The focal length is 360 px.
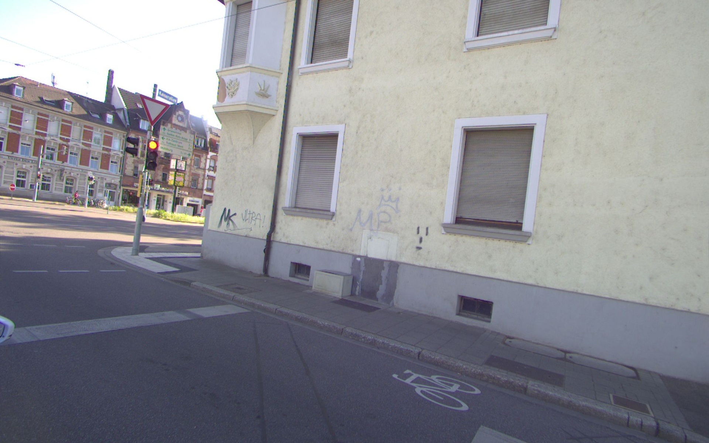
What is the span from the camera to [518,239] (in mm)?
6086

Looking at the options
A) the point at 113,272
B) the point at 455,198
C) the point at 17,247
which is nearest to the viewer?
the point at 455,198

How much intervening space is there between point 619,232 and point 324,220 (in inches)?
215

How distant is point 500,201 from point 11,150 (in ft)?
192

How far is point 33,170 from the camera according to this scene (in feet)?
150

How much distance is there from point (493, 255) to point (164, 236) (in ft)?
53.7

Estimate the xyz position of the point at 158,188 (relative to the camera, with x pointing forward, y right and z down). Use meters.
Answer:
(57.20, -31.08, -6.56)

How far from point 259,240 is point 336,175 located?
269cm

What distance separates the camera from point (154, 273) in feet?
26.9

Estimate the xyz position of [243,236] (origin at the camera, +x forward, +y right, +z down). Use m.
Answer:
(9.54, -2.95, 0.14)

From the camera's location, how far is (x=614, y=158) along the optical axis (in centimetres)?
556

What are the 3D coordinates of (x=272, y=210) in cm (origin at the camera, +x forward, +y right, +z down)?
(919, -212, -51)

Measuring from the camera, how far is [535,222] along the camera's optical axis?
6059 millimetres

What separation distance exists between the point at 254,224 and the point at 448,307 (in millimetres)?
5383

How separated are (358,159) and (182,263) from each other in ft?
17.9

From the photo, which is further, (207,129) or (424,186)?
(207,129)

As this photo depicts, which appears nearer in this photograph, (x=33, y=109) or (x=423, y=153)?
(x=423, y=153)

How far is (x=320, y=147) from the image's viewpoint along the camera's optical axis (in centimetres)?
869

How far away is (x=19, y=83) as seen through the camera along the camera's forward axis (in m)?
46.6

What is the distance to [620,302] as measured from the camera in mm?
5365

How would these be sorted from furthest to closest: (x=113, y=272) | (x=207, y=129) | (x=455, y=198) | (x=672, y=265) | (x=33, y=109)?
(x=207, y=129) → (x=33, y=109) → (x=113, y=272) → (x=455, y=198) → (x=672, y=265)

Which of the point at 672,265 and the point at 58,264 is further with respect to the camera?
the point at 58,264

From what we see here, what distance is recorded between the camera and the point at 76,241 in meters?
11.7
